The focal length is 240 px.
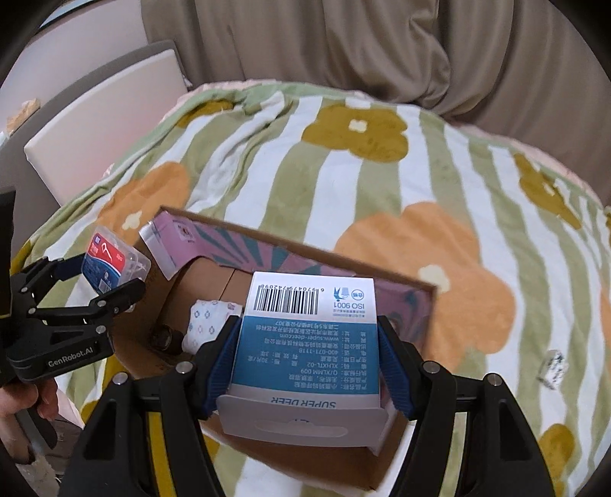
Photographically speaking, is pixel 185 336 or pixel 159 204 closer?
pixel 185 336

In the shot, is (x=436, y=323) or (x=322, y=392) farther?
(x=436, y=323)

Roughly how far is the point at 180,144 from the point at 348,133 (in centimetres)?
37.1

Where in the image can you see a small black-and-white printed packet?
(554, 369)

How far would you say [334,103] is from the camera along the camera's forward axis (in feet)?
1.757

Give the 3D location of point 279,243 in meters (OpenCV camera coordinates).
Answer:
(-0.021, -0.014, 0.197)

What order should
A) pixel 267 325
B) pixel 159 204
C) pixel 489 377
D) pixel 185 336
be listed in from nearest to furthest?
pixel 489 377, pixel 267 325, pixel 185 336, pixel 159 204

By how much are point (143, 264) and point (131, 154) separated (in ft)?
1.448

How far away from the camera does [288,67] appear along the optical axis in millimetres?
595

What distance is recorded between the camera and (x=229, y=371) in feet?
0.283

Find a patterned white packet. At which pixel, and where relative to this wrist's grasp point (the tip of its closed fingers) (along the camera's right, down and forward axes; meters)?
(208, 319), offset (-0.103, 0.027, 0.099)

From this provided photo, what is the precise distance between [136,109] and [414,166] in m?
0.772

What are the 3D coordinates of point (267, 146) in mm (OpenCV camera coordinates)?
(-75, -232, 435)

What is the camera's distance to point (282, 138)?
464 mm

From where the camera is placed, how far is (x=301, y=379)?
0.282ft

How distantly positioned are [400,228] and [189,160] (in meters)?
0.398

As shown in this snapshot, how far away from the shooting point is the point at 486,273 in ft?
0.830

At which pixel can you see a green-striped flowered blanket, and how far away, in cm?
(344, 184), 36.2 cm

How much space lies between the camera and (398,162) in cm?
40.1

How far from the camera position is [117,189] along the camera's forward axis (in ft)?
1.228
